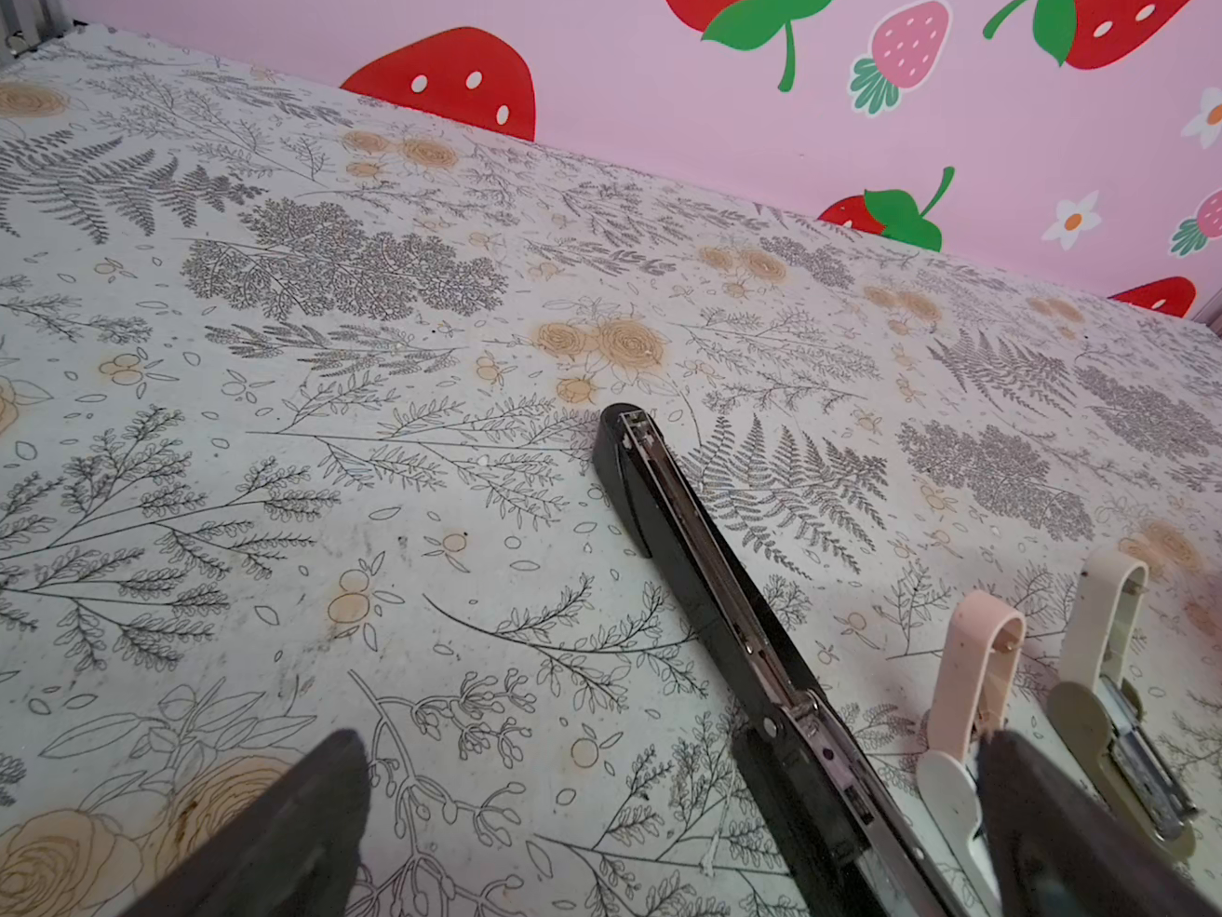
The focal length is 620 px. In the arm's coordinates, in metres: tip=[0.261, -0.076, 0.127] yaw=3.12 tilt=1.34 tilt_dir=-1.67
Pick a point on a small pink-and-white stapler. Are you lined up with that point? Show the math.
Small pink-and-white stapler: at (970, 692)
Where the gripper would land if lowered vertically: below the image
Gap right in the image ≈ 0.131 m
Gap up in the image ≈ 0.064 m
Image right, in the arm's axes = (cos(yaw), sin(yaw)) = (cos(3.12), sin(3.12)) = (-1.000, 0.022)
Image up, in the arm's axes = (-sin(yaw), cos(yaw)) = (-0.022, -1.000)
Move = gap right × image right + gap up × image up = 0.131 × (-1.000, 0.022) + 0.064 × (-0.022, -1.000) = (-0.132, -0.061) m
Target = tip + move = (0.261, -0.076) + (-0.132, -0.061) = (0.129, -0.137) m
Length of the move = √((-0.132)² + (-0.061)²) = 0.145 m
Lined up (within 0.02 m)? 0.145 ≥ 0.02, so no
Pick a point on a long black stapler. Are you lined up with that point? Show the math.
Long black stapler: at (739, 624)
Where the gripper would land if lowered vertically: below the image
Gap right in the image ≈ 0.055 m
Gap up in the image ≈ 0.088 m
Image right, in the arm's axes = (cos(yaw), sin(yaw)) = (cos(3.12), sin(3.12)) = (-1.000, 0.022)
Image up, in the arm's axes = (-sin(yaw), cos(yaw)) = (-0.022, -1.000)
Move = gap right × image right + gap up × image up = 0.055 × (-1.000, 0.022) + 0.088 × (-0.022, -1.000) = (-0.057, -0.087) m
Target = tip + move = (0.261, -0.076) + (-0.057, -0.087) = (0.204, -0.163) m
Length of the move = √((-0.057)² + (-0.087)²) = 0.104 m
Lined up (within 0.02 m)? 0.104 ≥ 0.02, so no
